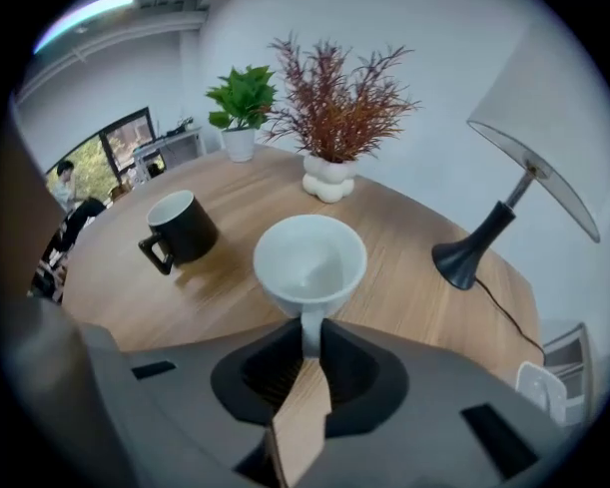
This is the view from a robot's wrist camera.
How far away does the spot at [384, 198] sit from the point where this was shot?
A: 20.4 centimeters B: 53.2 centimeters C: 33.0 centimeters
C: 33.0 centimeters
What's the distance from my viewpoint to the spot at [361, 308]?
A: 26.4 centimeters B: 15.8 centimeters
B: 15.8 centimeters
Find the depth of the spot at [378, 185].
A: 37.5 centimeters B: 64.4 centimeters
A: 37.5 centimeters
distance camera the spot at [315, 236]
A: 27.6 centimeters B: 13.2 centimeters
B: 13.2 centimeters
